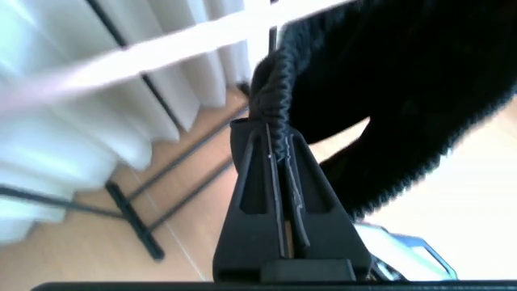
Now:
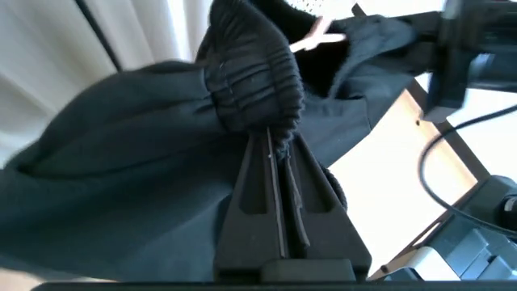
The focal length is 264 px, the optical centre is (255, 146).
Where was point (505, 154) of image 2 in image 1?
out of view
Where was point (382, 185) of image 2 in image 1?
[465, 178]
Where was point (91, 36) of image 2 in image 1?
[115, 45]
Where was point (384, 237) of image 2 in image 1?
[483, 243]
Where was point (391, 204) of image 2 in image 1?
[482, 200]
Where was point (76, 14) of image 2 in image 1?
[95, 21]
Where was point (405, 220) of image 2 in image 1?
[508, 220]
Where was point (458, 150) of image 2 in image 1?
out of view
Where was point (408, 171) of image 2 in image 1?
[497, 158]
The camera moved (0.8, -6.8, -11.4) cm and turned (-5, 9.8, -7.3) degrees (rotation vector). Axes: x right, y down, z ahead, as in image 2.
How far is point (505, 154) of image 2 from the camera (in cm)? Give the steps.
Match in image 1: out of view, so can't triangulate
Depth by eye ~ 129.8 cm
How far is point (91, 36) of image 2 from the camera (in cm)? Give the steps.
Match in image 1: (115, 45)
Lens distortion: small
Without the rotation = (115, 45) rotated by (5, -9.8, 7.3) degrees = (61, -19)
Disparity in y = -19 - 36 = -55 px
Pixels from centre = -19 - 146 = -165 px
Depth = (focal length * move down - pixels from centre * move ahead) / disparity = (264 * (-6.8) - (-165) * (-11.4)) / (-55) = (-1795.2 - 1881) / (-55) = -3676.2 / (-55) = 66.8 cm
